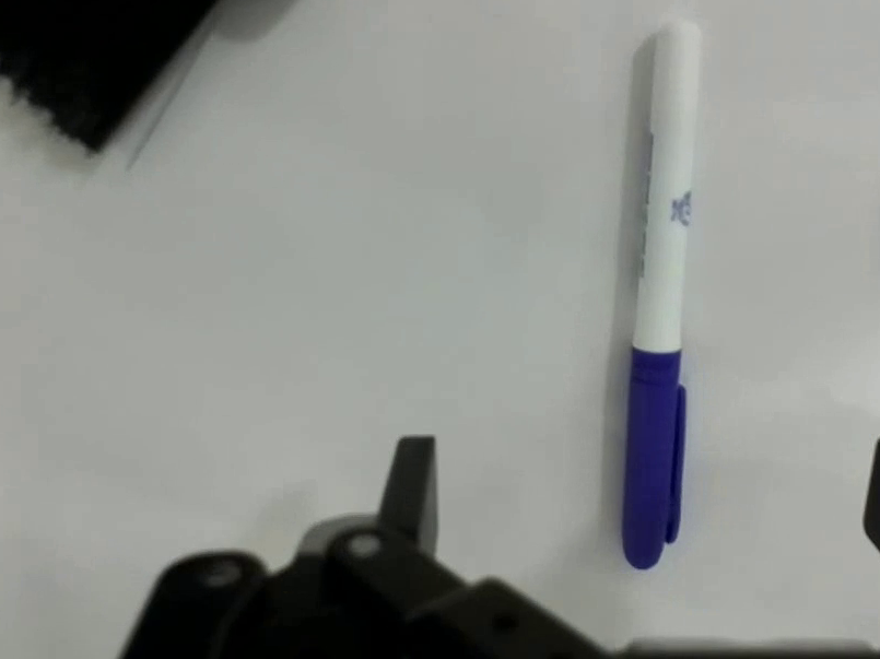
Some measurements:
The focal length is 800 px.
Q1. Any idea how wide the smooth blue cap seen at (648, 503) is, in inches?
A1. 0.7 in

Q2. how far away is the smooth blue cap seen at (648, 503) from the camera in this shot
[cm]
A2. 21.9 cm

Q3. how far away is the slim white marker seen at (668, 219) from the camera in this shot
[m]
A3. 0.196 m

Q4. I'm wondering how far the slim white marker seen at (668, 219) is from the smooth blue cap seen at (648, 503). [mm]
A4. 77 mm

